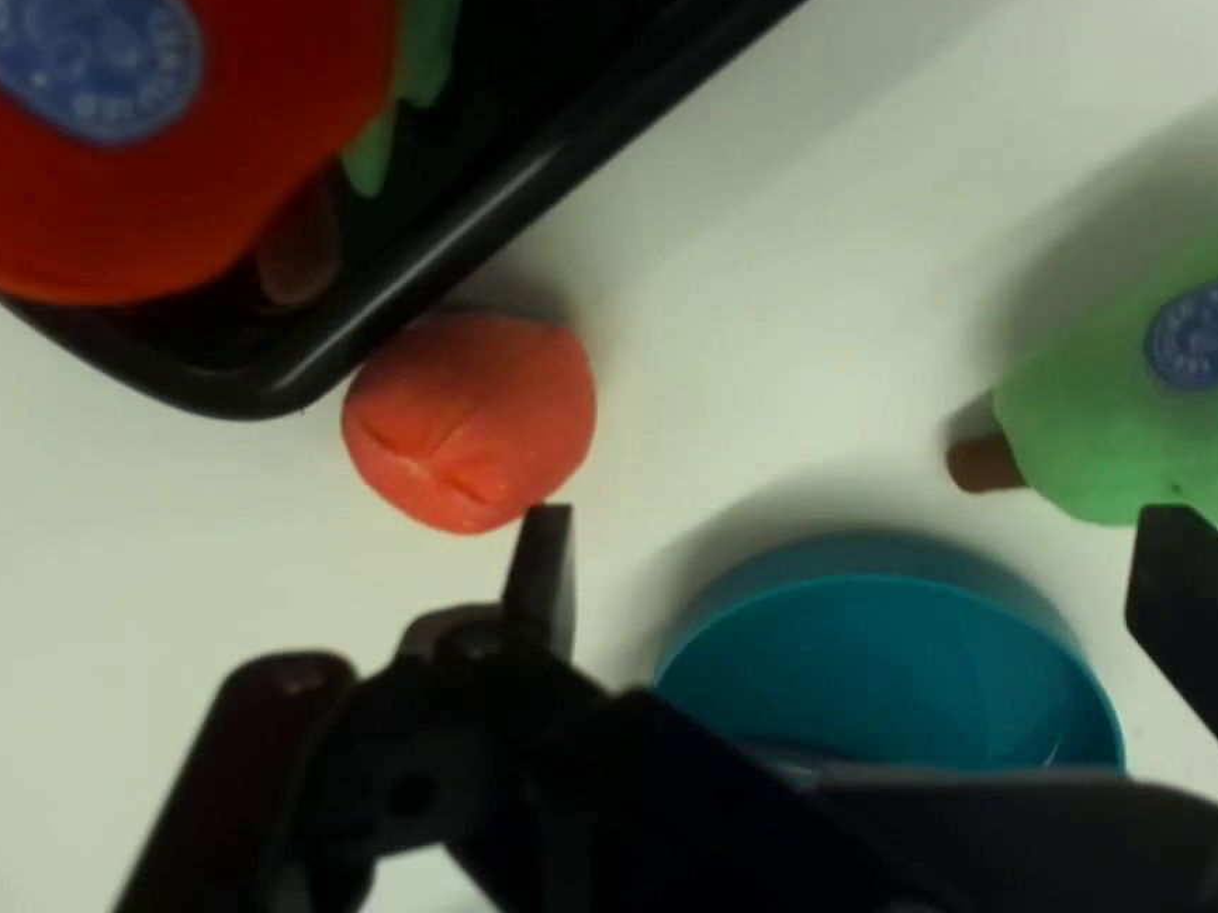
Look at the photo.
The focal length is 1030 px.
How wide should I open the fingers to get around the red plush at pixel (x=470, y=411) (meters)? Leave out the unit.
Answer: 0.051
